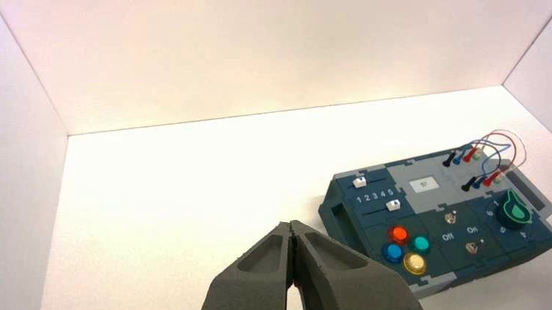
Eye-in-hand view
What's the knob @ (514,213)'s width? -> around 0.051 meters
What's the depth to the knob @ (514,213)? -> around 0.502 meters
